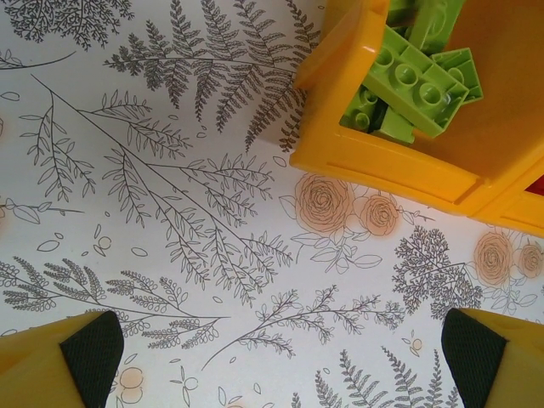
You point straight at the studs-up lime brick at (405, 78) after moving 66 millimetres to the right and 56 millimetres up.
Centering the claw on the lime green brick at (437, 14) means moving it 92 millimetres to the right and 88 millimetres up.
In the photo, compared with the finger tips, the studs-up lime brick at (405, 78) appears higher.
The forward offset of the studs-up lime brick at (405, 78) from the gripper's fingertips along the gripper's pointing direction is 115 millimetres.
